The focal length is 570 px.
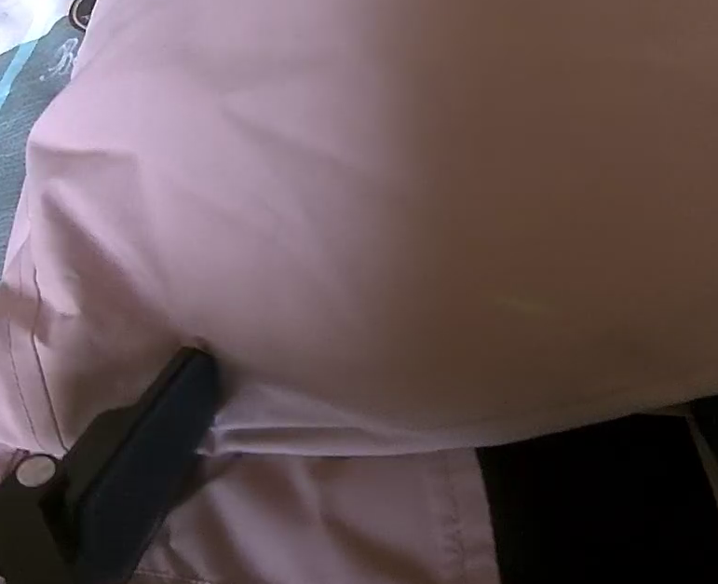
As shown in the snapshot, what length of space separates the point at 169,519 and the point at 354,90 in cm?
8.7

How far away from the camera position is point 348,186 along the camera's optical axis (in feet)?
0.31

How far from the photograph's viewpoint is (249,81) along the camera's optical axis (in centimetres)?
10.1

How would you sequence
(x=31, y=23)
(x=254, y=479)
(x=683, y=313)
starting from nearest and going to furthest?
(x=683, y=313), (x=254, y=479), (x=31, y=23)

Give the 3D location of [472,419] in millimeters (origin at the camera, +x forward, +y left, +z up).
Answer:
(94, -18, -22)

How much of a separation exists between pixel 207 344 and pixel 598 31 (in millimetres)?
90

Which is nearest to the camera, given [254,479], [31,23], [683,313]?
[683,313]

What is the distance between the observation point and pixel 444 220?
8.9 cm

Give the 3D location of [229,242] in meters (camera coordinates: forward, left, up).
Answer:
(0.102, 0.024, 0.008)

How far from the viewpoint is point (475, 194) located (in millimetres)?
87

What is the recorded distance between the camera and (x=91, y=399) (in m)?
0.11

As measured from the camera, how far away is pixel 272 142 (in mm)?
98

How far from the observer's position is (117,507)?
0.08 meters

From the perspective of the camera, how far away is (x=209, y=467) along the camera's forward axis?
0.11 meters

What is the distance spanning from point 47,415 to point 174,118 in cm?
6.8

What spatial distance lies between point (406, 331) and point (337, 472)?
3.1 centimetres

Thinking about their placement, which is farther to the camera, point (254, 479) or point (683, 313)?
point (254, 479)

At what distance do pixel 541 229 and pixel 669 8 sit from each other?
46 mm

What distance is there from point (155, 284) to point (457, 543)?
7.3 cm

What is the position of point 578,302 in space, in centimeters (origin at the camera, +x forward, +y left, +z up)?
(8.4, -3.4, -0.2)

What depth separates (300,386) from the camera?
10.2cm

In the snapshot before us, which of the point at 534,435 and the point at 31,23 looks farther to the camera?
the point at 31,23

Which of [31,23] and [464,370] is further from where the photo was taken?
[31,23]
